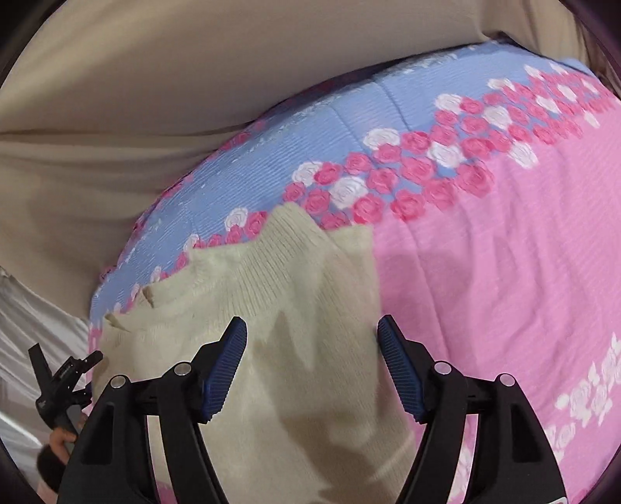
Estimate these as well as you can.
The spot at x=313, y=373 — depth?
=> The depth is 14.5 centimeters.
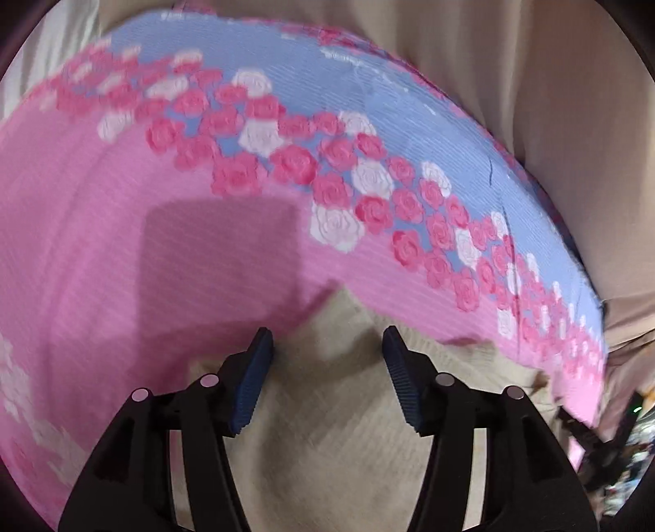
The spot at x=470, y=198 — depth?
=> The depth is 21.6 centimeters.
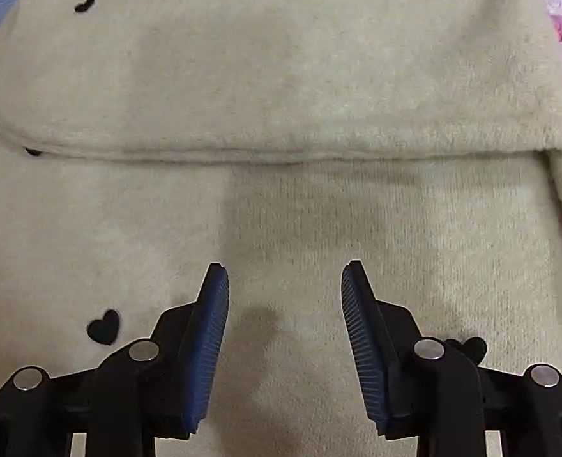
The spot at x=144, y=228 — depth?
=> The depth is 19.2 centimeters.
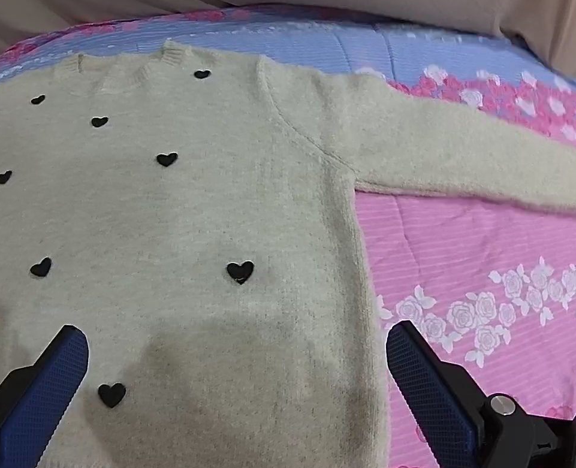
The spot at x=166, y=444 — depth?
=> The depth is 19.1 centimeters.
